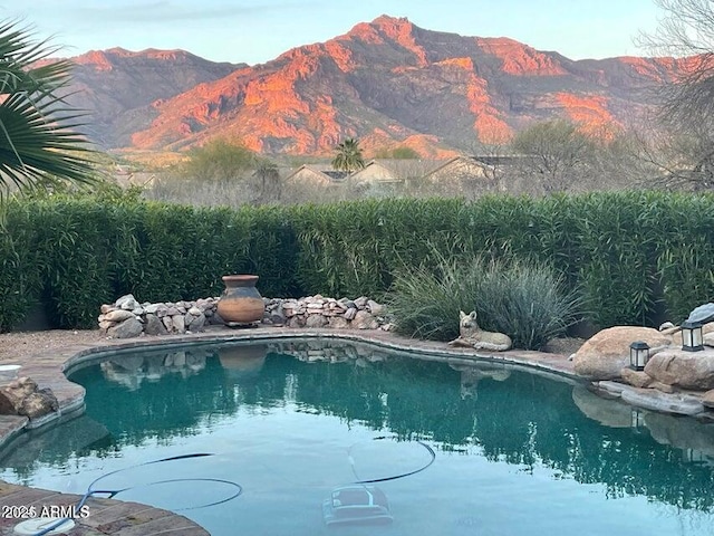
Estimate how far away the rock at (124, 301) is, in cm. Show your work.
Opposite edges: (114, 304), (138, 304)
Actual size: about 33.2 cm
Size in pixels = 138 - 114 = 24 px
Focal length: about 810 px
Distance from the camera = focal length * actual size / size in pixels = 810 * 33.2 / 24 = 1120.5 cm
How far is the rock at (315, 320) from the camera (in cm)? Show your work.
Opposite edges: (305, 321), (327, 321)
Actual size: about 32.1 cm
Size in pixels = 327 - 305 = 22 px
Distance from the camera = focal length * actual size / size in pixels = 810 * 32.1 / 22 = 1181.9 cm
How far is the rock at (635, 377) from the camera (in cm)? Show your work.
Opposite edges: (620, 373), (653, 382)
Actual size: about 30.5 cm
Size in pixels = sqrt((653 - 620)^2 + (382 - 373)^2) = 34 px
Distance from the camera = focal length * actual size / size in pixels = 810 * 30.5 / 34 = 726.6 cm
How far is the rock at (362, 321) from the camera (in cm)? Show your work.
Opposite edges: (350, 323), (378, 323)
Actual size: about 39.6 cm
Size in pixels = 378 - 350 = 28 px
Distance from the camera = focal length * actual size / size in pixels = 810 * 39.6 / 28 = 1145.6 cm
